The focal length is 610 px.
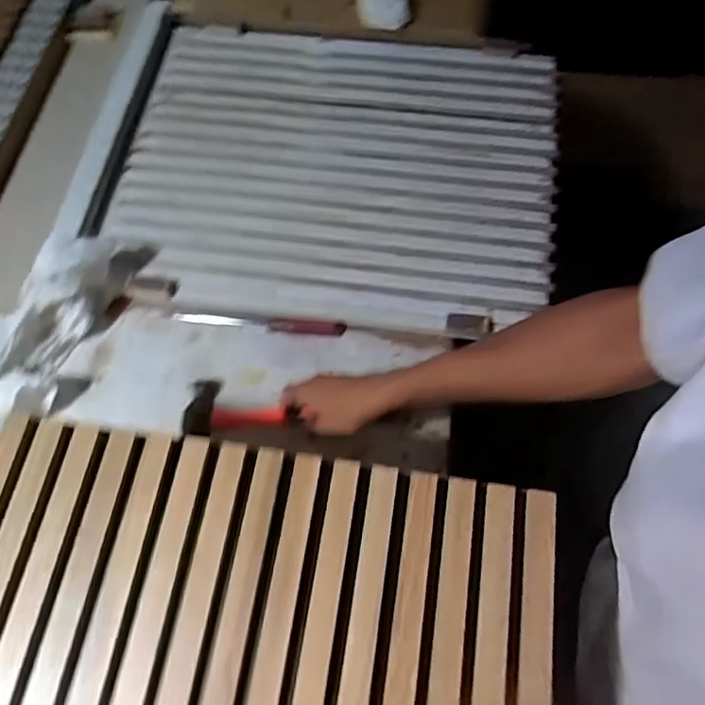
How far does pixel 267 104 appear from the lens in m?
0.929

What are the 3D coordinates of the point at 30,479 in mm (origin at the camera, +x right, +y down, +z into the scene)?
(-265, 105, 507)

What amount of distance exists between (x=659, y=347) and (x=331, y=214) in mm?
494

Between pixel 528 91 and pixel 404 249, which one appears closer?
pixel 404 249

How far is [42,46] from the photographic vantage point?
945 millimetres

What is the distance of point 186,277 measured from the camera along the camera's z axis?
2.613 feet

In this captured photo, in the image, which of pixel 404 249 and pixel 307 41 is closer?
pixel 404 249

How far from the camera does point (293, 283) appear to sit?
30.81 inches

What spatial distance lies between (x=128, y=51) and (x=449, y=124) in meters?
0.556

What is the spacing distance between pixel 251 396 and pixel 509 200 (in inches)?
16.76

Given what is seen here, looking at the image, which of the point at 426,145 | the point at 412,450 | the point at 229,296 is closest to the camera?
the point at 412,450

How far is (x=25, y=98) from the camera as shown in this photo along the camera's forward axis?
35.20 inches

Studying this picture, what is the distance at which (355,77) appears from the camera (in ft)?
3.115

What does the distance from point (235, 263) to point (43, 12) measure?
0.571 metres

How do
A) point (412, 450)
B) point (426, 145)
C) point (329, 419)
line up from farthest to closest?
point (426, 145) > point (412, 450) > point (329, 419)

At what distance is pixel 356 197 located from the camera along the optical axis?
830 mm

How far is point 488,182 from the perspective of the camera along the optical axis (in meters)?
0.835

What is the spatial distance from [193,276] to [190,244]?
0.050m

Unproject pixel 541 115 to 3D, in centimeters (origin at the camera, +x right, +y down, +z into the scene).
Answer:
(27.1, -34.0, 88.2)

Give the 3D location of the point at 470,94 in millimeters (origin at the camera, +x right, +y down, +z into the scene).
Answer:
(175, -385, 915)

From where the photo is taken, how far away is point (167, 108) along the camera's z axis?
0.932 meters

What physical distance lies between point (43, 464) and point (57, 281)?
292mm

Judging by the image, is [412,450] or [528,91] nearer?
[412,450]
